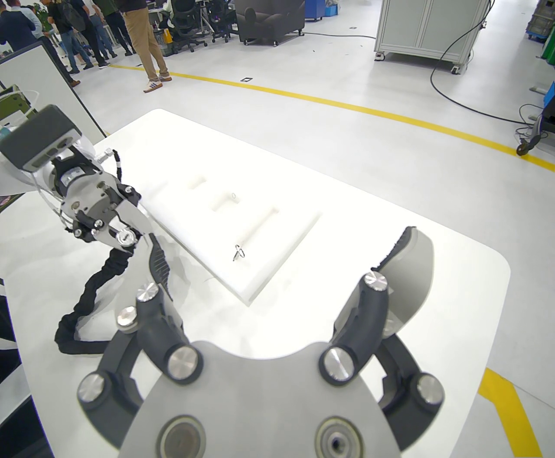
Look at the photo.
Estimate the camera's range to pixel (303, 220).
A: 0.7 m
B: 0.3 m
B
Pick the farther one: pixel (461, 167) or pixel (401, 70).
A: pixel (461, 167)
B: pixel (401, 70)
B
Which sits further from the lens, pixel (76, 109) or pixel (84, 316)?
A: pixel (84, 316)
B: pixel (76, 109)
B
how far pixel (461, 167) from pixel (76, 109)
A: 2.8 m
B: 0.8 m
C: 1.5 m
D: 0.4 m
A
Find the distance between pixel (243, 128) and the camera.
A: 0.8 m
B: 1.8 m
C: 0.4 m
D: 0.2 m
B
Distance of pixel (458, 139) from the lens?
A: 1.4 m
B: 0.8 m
A
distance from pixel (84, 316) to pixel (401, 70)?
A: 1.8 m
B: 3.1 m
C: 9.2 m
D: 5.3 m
B
